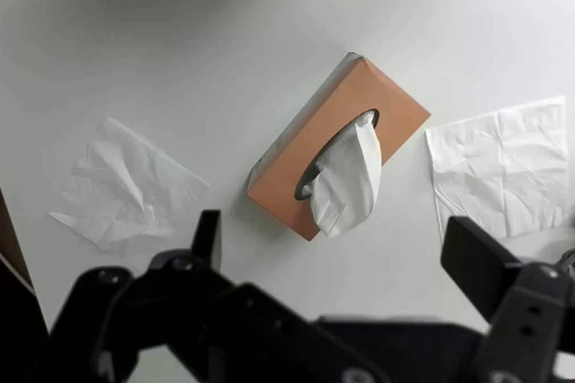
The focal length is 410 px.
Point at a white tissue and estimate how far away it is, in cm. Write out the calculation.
Pixel: (499, 152)
Endpoints: (433, 181), (567, 162)
Apparent size = sqrt((567 - 433)^2 + (181 - 162)^2) = 135 px
Actual size: about 20.6 cm
Distance from the camera = focal length * actual size / apparent size = 410 * 20.6 / 135 = 62.6 cm
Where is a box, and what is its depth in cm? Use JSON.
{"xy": [358, 90], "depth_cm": 51.6}
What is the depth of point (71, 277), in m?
0.790
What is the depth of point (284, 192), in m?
0.569
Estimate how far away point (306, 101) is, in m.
0.652
